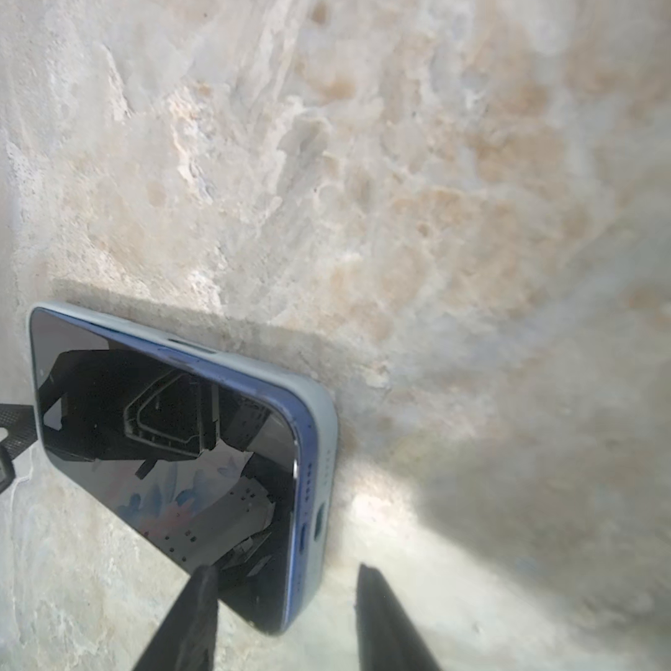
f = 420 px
| forward reach from the jaw tips to the pale blue phone case @ (318,409) | 3.0 cm |
| left-right and up-down from the gripper's centerline to the pale blue phone case @ (318,409) | 1.0 cm to the right, 2.6 cm up |
